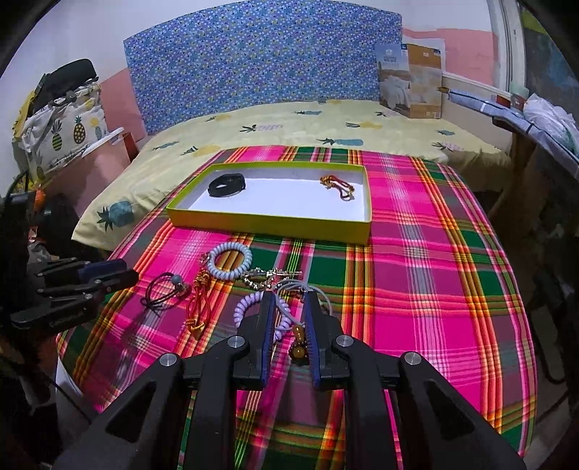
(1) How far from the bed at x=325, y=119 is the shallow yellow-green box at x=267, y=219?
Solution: I get 97 centimeters.
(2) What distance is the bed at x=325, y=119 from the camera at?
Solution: 99 centimeters or so.
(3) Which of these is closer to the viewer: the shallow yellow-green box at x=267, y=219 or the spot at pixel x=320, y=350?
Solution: Going with the spot at pixel x=320, y=350.
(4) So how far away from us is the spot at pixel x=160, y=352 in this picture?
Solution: Around 17 centimeters.
